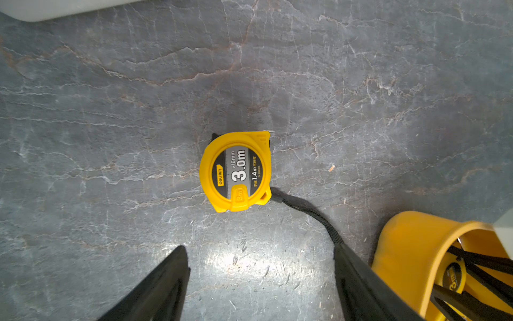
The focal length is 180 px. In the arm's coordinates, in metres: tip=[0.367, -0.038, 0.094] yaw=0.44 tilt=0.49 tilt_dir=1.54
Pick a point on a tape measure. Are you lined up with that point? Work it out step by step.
Tape measure: pixel (236, 159)
Spot straight below the gripper: (239, 208)
Gap right in the image ≈ -0.007 m
Gap up in the image ≈ 0.046 m
Image right, in the arm's axes = (cos(yaw), sin(yaw)) = (cos(0.44), sin(0.44)) = (0.905, 0.426)
Image up, in the arm's axes = (-sin(yaw), cos(yaw)) = (-0.426, 0.905)
Move = gap right × image right + gap up × image up = -0.007 × (0.905, 0.426) + 0.046 × (-0.426, 0.905) = (-0.026, 0.039) m
Target = tip + move = (0.367, -0.038) + (-0.026, 0.039) = (0.341, 0.001) m
Distance to move = √((-0.026)² + 0.039²) = 0.047 m
Lined up (within 0.02 m)? 0.047 ≥ 0.02, so no
